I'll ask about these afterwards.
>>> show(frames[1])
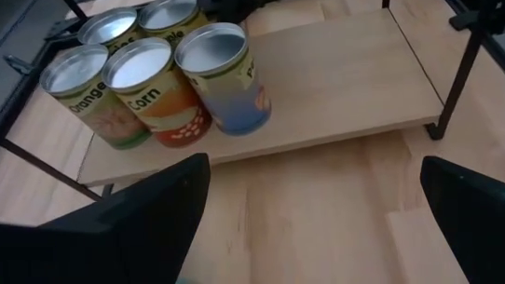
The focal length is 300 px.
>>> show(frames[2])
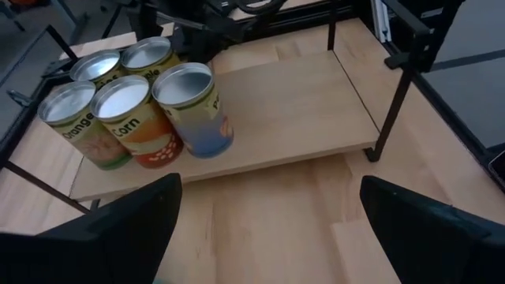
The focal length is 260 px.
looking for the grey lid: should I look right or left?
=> left
